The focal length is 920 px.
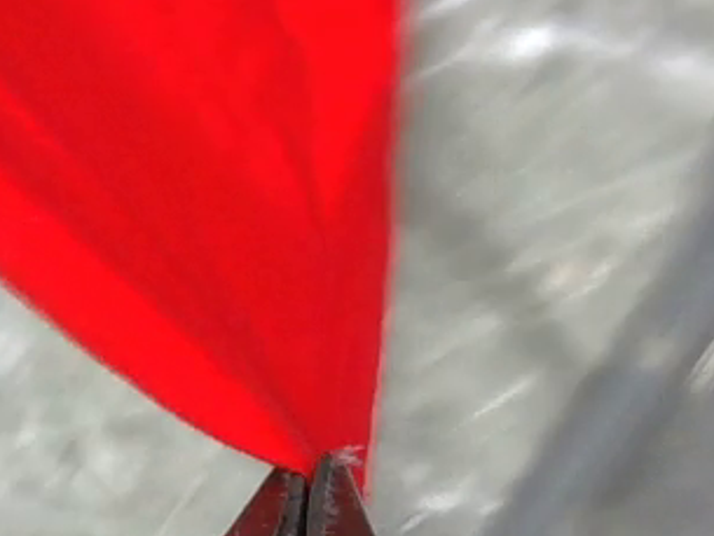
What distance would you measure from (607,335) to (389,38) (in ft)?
0.456

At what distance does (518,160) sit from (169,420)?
0.536 feet

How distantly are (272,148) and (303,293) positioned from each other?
0.055m

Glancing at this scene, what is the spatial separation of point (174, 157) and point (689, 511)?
0.798 feet

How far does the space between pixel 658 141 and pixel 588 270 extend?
0.180ft

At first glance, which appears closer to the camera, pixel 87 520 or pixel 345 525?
pixel 345 525

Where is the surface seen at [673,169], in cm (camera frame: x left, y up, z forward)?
(-12.0, 3.7, 35.7)

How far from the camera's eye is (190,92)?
0.342 metres

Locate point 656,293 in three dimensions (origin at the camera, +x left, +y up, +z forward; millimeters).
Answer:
(-116, -10, 358)

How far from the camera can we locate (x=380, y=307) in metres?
0.349

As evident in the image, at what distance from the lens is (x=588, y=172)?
1.162ft

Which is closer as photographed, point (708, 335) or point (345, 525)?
point (345, 525)

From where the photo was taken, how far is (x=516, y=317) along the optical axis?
35.4 cm

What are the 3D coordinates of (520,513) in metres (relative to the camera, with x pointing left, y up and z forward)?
(-0.065, -0.097, 0.356)

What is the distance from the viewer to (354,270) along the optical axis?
34.9cm

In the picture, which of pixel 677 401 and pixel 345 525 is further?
pixel 677 401

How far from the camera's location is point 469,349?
0.352 meters

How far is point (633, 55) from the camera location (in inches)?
13.94

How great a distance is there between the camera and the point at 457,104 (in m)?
0.349

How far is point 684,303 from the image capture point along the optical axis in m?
0.359

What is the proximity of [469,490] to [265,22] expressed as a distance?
192 mm
